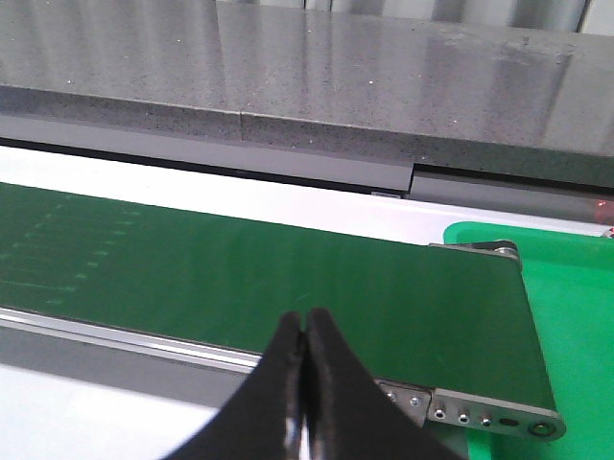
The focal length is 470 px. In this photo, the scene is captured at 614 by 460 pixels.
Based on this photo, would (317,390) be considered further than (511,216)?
No

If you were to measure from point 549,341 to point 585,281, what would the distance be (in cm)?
11.0

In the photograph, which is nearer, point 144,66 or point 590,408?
point 590,408

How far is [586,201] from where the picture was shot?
58.1 centimetres

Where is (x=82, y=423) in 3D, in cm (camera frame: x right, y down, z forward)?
(-16.4, 15.1, 35.3)

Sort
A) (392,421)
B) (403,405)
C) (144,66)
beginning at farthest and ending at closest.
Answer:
(144,66)
(403,405)
(392,421)

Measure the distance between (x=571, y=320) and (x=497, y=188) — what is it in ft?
0.650

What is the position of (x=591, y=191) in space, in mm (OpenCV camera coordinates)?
(346, -33, 575)

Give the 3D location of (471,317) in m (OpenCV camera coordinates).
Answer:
(0.125, 0.074, 0.355)

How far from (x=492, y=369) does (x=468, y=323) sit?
4.1 cm

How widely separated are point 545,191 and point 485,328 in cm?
31.1

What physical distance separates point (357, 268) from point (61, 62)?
1.898 ft

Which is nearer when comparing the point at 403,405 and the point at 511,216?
the point at 403,405

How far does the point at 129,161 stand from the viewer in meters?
0.675

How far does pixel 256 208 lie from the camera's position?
1.940 feet

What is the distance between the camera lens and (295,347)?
9.2cm

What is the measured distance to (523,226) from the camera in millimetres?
522

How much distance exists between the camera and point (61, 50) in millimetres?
753

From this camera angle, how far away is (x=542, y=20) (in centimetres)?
106.9

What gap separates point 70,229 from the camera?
425 millimetres

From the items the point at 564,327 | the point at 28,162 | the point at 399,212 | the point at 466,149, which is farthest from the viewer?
the point at 28,162

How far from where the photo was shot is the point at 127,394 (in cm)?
37.3

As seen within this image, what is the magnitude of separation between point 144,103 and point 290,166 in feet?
0.661
